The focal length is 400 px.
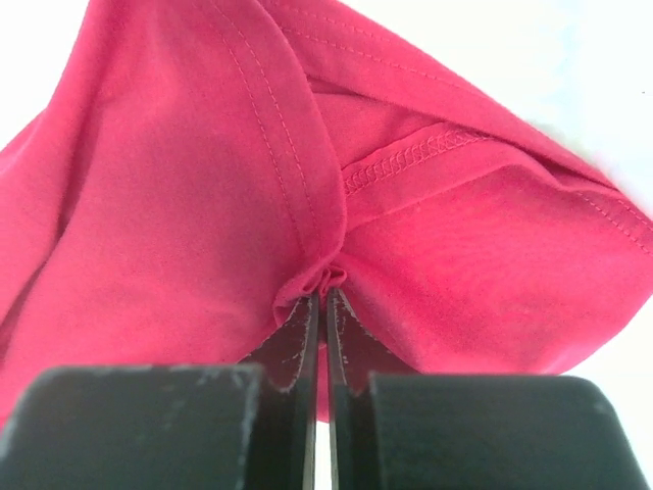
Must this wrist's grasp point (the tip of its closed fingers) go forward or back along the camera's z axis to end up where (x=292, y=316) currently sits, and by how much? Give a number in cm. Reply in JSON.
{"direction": "back", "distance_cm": 3.8}

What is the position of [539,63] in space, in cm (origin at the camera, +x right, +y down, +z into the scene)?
(7.5, -6.6, 14.0)

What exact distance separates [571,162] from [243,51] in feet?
0.385

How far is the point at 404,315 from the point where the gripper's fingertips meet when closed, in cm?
3.2

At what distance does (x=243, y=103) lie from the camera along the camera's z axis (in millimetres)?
129

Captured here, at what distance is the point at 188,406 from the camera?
3.2 cm

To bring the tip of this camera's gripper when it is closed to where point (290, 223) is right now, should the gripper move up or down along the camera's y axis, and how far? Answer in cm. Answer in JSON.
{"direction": "up", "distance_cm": 2.7}

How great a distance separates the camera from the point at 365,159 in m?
0.142

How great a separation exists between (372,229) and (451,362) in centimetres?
6.3

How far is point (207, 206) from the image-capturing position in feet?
0.456

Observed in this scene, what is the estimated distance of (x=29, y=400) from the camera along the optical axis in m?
0.032

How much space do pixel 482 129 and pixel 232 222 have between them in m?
0.092

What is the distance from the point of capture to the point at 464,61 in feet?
0.462

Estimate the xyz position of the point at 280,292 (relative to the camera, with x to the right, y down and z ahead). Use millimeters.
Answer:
(-18, 16, 149)

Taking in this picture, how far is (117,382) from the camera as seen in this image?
1.30 inches

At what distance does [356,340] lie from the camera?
9.4 cm

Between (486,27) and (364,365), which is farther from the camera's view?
(486,27)

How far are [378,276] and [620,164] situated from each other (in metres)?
0.103

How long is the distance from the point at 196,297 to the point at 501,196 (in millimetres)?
121

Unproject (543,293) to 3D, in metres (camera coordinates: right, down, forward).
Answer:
(0.088, 0.018, 0.162)

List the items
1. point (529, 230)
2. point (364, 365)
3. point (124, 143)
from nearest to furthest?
1. point (364, 365)
2. point (124, 143)
3. point (529, 230)

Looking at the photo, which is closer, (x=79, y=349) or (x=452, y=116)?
(x=452, y=116)

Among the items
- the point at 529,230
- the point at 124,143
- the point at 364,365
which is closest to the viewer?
the point at 364,365

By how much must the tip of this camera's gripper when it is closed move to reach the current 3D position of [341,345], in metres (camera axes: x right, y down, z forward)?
(0.004, 0.004, -0.059)

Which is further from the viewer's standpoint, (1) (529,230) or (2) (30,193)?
(1) (529,230)

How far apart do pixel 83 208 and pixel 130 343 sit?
0.056m

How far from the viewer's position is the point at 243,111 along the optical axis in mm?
129
